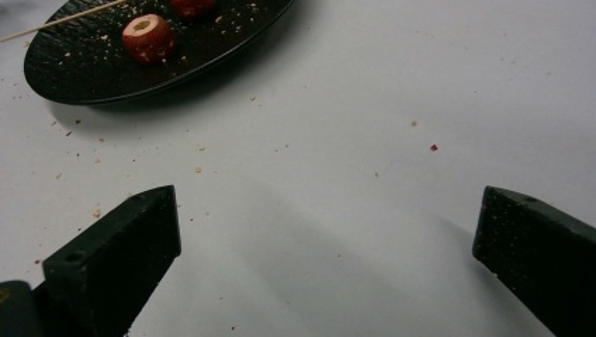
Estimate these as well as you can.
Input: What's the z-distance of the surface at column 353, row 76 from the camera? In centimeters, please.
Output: 16.0
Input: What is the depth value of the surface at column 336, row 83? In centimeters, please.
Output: 16.0
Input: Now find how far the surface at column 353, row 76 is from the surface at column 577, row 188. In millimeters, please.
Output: 103
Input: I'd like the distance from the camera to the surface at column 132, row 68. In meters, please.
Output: 0.193
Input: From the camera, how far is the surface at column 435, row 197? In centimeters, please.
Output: 11.5
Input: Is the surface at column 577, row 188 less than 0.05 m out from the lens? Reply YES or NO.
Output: NO.
